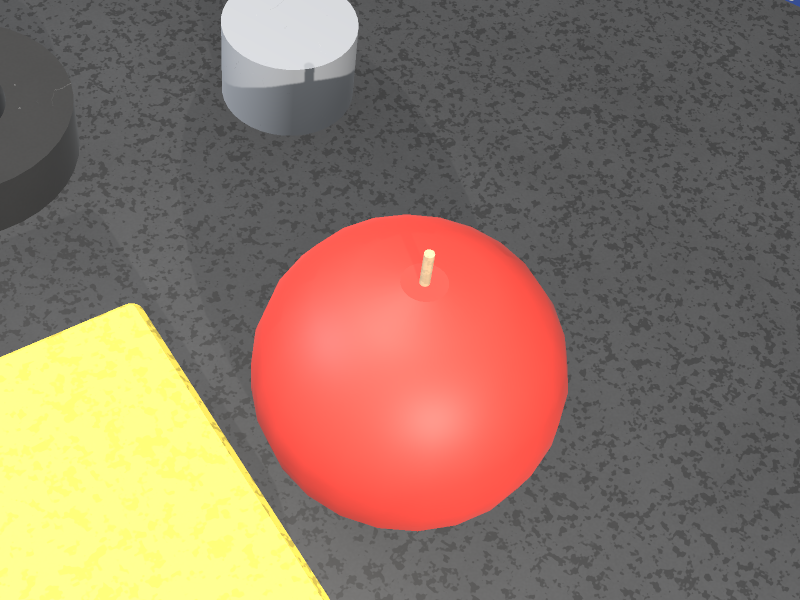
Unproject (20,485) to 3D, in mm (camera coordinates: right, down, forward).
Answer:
(-87, 42, 316)

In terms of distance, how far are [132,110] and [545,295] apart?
167 millimetres

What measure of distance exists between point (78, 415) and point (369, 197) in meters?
0.128

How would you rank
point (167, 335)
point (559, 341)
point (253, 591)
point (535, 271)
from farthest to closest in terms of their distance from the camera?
point (535, 271) → point (167, 335) → point (559, 341) → point (253, 591)

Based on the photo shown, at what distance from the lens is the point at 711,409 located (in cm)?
38.5

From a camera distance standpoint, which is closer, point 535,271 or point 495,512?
point 495,512

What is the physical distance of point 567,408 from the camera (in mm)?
381

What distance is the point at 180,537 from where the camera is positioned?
0.312m

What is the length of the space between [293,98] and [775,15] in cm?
18.4

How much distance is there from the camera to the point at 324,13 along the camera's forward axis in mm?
428

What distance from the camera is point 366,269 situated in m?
0.315

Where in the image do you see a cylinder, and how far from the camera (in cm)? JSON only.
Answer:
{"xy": [288, 63], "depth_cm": 41.3}

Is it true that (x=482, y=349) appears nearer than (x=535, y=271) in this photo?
Yes

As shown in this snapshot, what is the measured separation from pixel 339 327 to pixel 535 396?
0.047 m

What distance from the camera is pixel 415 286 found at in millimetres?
311

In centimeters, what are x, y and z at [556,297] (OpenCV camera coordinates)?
(4.6, -0.1, 40.4)

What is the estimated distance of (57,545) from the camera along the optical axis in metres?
0.308

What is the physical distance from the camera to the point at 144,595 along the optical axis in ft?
0.994
